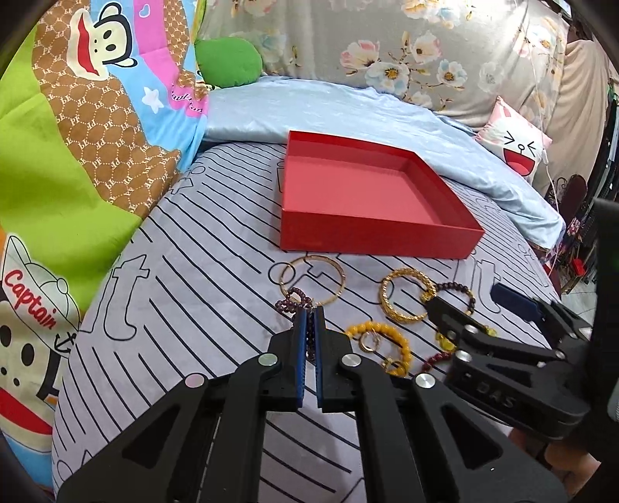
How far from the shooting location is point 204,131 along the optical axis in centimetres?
38.9

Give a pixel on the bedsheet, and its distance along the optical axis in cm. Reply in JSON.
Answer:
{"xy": [216, 279], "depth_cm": 20.3}

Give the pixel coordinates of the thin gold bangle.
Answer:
[312, 279]

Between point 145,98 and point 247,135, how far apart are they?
0.218 metres

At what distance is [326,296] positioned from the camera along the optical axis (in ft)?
0.686

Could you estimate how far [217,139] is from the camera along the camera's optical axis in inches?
15.97

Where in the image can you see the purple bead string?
(291, 303)

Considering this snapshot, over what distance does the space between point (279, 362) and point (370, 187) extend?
0.333 m

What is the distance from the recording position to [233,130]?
1.299 ft

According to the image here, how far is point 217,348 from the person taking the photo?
0.160 metres

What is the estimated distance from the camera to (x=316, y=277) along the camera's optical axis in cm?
22.2

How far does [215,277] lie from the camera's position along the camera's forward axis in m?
0.205

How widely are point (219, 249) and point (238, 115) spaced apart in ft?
1.174

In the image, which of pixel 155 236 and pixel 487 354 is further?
pixel 155 236

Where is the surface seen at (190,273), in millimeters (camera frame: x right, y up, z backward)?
(-111, -20, -202)

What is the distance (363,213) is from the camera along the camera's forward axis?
30.3 centimetres

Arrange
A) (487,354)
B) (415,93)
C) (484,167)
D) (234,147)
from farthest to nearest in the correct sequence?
1. (415,93)
2. (484,167)
3. (234,147)
4. (487,354)

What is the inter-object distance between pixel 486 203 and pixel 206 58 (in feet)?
3.446

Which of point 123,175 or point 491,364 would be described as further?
point 123,175

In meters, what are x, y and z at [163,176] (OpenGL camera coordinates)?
(-0.220, 0.113, -0.297)
